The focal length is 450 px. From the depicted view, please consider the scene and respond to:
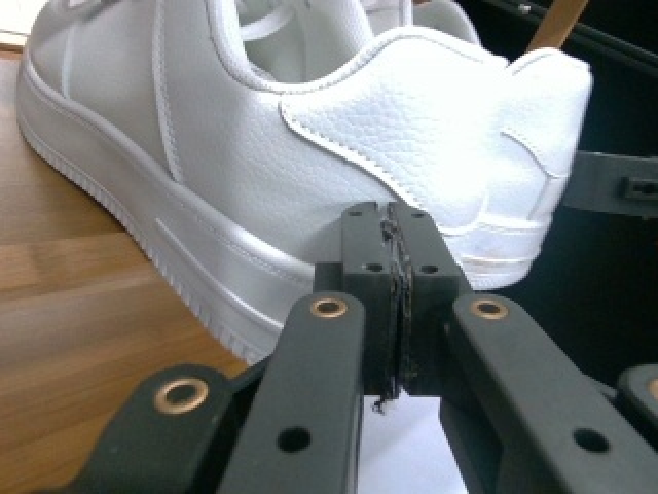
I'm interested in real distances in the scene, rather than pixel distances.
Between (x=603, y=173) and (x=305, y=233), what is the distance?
0.129m

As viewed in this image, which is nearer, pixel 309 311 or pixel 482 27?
pixel 309 311

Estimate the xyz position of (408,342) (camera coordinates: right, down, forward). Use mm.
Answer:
(16, 19, 87)

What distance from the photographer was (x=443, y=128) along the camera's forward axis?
0.454 ft

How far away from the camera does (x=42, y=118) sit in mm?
197

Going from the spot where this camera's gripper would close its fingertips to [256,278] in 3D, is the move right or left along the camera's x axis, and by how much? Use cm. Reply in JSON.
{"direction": "left", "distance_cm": 4.0}

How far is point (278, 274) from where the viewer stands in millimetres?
146

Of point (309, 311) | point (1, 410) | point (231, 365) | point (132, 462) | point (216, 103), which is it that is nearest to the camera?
point (132, 462)

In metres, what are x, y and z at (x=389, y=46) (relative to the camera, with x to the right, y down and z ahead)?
(0.018, -0.058, 0.128)

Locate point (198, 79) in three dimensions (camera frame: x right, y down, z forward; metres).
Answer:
(-0.041, -0.053, 0.143)

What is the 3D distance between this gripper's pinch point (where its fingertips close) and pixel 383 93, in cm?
5.6

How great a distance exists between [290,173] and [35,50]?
14.5 cm

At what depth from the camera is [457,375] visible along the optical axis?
0.076 metres

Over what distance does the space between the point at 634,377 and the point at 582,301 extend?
1.081 metres

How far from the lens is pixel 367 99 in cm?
13.1

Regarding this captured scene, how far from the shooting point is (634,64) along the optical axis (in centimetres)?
95.3

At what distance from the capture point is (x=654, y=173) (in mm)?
175

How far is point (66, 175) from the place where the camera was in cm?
19.7

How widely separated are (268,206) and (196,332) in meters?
0.275

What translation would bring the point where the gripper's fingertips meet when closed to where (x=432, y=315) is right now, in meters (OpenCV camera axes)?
(0.004, 0.006, -0.028)

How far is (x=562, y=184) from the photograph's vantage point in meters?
0.172

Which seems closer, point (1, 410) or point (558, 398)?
point (558, 398)

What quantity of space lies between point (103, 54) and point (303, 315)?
0.154 meters

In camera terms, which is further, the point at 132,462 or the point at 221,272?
the point at 221,272

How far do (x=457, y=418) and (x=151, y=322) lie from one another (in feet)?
1.146

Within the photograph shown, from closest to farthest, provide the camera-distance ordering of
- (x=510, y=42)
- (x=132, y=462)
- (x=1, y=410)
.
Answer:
(x=132, y=462) < (x=1, y=410) < (x=510, y=42)

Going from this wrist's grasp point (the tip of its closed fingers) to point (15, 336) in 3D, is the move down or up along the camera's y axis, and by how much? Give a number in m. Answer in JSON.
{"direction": "down", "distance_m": 0.057}
